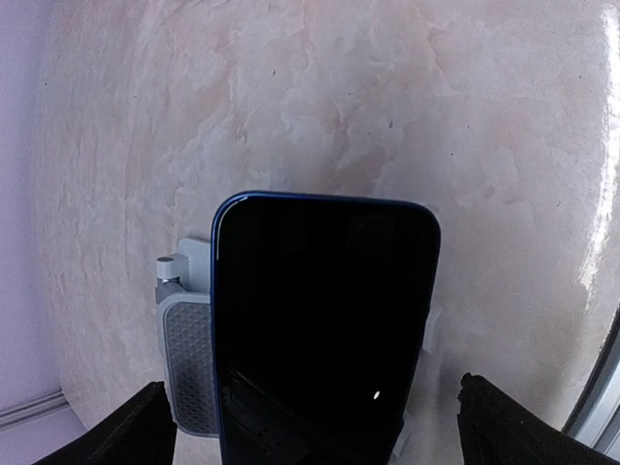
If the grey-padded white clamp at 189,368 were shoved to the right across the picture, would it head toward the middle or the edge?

the middle

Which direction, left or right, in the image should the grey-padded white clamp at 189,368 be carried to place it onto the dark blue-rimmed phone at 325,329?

right

